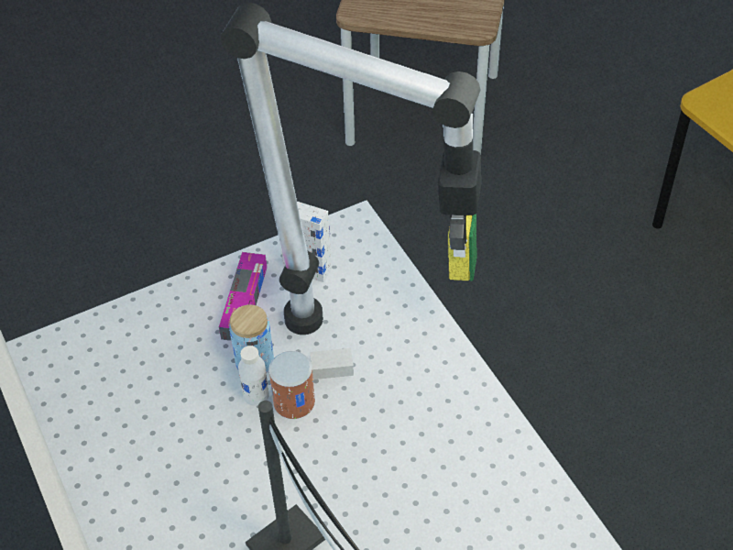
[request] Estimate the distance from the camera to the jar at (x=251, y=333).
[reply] 2.01 meters
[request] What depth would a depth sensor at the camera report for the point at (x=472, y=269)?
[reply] 1.88 meters
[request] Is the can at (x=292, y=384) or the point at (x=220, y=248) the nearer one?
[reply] the can at (x=292, y=384)
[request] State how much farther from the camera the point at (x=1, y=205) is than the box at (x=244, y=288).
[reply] 1.16 meters
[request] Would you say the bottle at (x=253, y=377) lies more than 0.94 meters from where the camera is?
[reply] yep
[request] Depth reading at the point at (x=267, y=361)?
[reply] 2.09 meters
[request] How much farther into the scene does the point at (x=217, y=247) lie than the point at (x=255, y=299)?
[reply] 1.03 meters
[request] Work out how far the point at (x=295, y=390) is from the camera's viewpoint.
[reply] 1.98 meters
